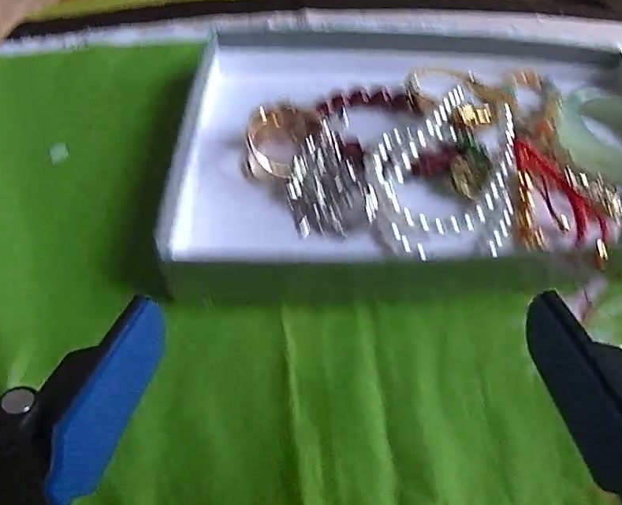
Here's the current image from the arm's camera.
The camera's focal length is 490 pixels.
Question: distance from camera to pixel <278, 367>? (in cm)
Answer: 17.3 cm.

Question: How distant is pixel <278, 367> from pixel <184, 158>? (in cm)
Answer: 9.4 cm.

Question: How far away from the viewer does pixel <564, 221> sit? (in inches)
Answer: 8.4 in.

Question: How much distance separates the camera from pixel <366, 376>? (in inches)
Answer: 6.7 in.

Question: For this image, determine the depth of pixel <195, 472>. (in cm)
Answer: 14.7 cm.

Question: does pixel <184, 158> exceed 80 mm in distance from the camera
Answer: Yes.

